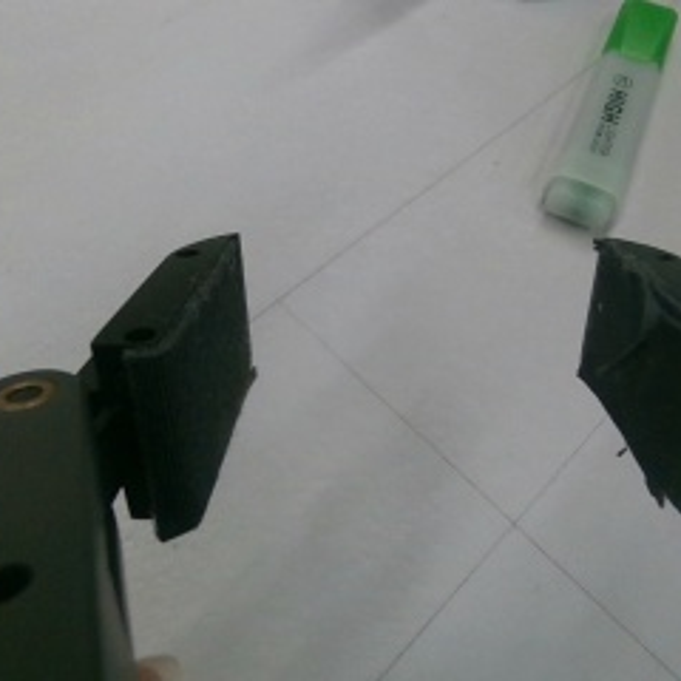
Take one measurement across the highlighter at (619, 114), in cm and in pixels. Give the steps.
Actual size ≈ 2.4 cm
Opposite edges: (582, 100), (645, 125)
Apparent size = √((645 - 582)² + (125 - 100)²) = 68 px
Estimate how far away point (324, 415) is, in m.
0.17
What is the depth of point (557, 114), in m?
0.23
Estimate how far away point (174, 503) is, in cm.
8.5
